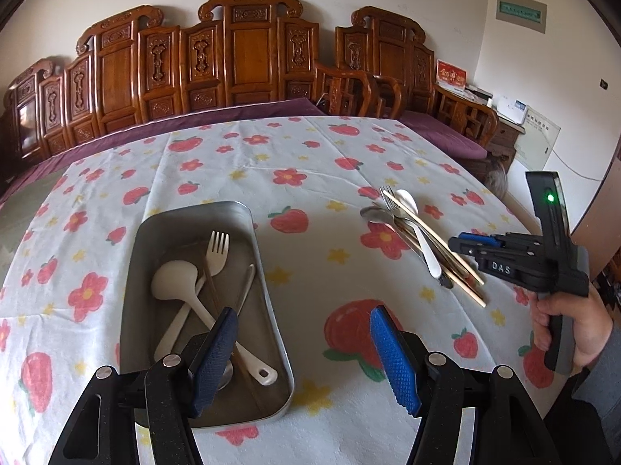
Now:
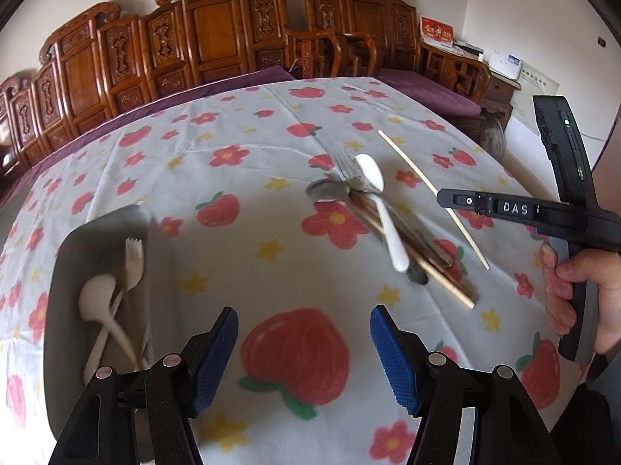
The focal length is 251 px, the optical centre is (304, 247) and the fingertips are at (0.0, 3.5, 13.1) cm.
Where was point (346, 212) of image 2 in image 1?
[392, 233]
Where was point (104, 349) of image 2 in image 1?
[183, 326]
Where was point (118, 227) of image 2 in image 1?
[205, 219]
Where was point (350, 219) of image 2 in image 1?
[395, 238]
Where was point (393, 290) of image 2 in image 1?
[430, 291]
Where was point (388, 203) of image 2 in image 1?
[422, 228]
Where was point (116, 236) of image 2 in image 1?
[198, 228]
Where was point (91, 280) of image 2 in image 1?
[166, 265]
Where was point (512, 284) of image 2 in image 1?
[512, 294]
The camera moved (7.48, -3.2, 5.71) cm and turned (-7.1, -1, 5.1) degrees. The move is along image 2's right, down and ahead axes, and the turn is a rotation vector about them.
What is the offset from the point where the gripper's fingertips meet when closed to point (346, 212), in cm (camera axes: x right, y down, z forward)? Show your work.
In image 1: (392, 233)
Lens distortion: too large to triangulate
Depth by eye ≈ 25.6 cm
Right of the camera = (x - centre x) · depth / focal length = (346 - 304) · 25.6 / 251 = 4.3 cm
Down from the camera = (y - centre y) · depth / focal length = (212 - 247) · 25.6 / 251 = -3.6 cm
From the fingertips = (right, down, depth) - fingertips = (4.3, -3.6, 25.6) - (0.0, 3.5, 13.1) = (4.3, -7.1, 12.5) cm
If I closed now, would that point be between the fingertips? no
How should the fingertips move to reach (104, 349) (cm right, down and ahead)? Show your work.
In image 1: (183, 326)
Lens distortion: too large to triangulate
Depth by eye ≈ 15.6 cm
Right of the camera ≈ -18.0 cm
Down from the camera ≈ 9.2 cm
From the fingertips = (right, down, depth) - fingertips = (-18.0, 9.2, 15.6) - (0.0, 3.5, 13.1) = (-18.0, 5.7, 2.5) cm
If I closed now, would that point be between the fingertips? no
